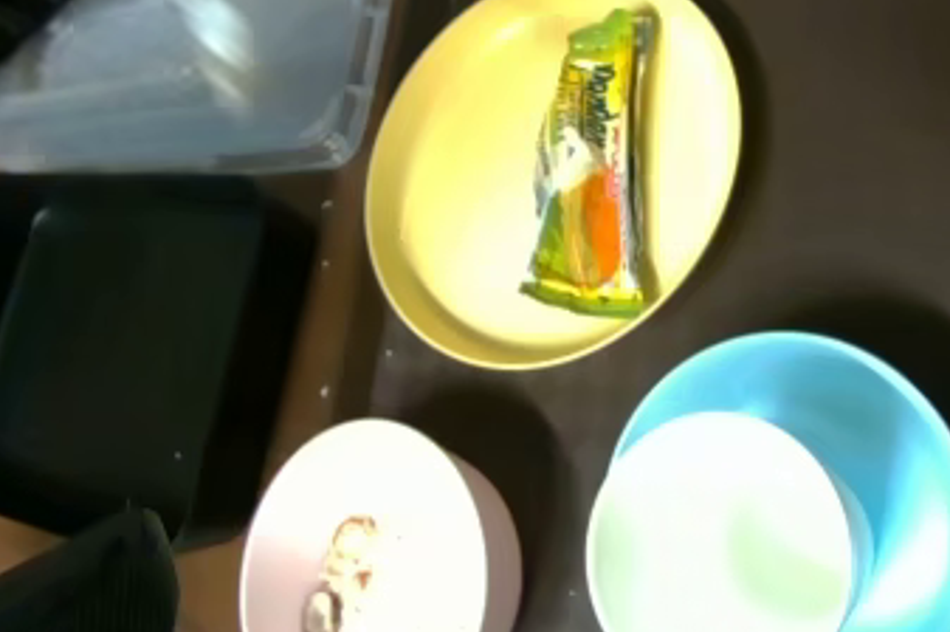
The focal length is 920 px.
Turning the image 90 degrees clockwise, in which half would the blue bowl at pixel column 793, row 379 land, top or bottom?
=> Bottom.
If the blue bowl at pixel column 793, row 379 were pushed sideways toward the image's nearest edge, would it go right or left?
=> Right.
